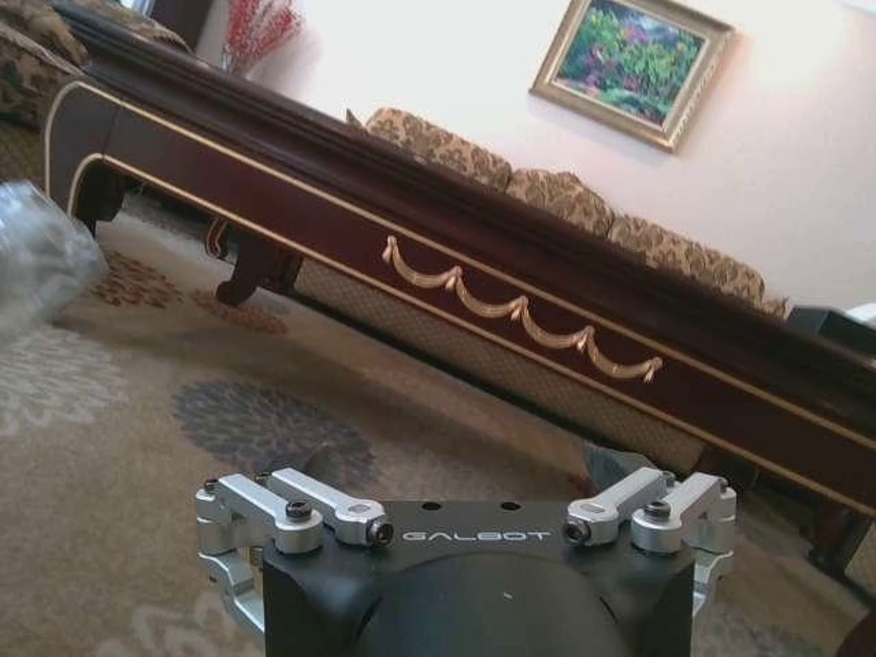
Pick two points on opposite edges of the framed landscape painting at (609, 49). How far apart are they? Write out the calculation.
Actual span ≈ 79.1 cm
Edges: (558, 27), (704, 90)
Apparent span = √((704 − 558)² + (90 − 27)²) = 159 px
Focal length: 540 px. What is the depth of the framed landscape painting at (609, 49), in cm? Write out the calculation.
Distance = focal length × actual span ÷ apparent span = 540 × 79.1 ÷ 159 = 268.6 cm
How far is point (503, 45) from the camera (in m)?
2.74
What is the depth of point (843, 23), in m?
2.54
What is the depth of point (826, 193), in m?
2.61
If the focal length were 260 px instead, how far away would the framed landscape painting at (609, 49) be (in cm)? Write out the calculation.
Distance = focal length × actual span ÷ apparent span = 260 × 79.1 ÷ 159 = 129.3 cm
